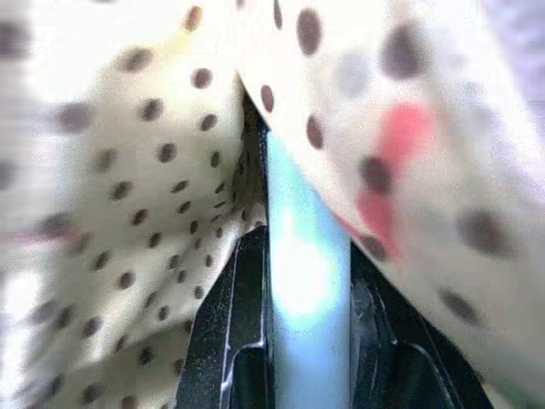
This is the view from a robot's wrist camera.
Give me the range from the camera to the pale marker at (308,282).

Approximately 7.0 centimetres

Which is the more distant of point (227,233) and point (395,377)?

Point (227,233)

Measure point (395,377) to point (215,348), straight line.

Approximately 3.4 centimetres

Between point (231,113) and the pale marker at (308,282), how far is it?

Approximately 3.9 centimetres

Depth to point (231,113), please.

Approximately 7.0 centimetres

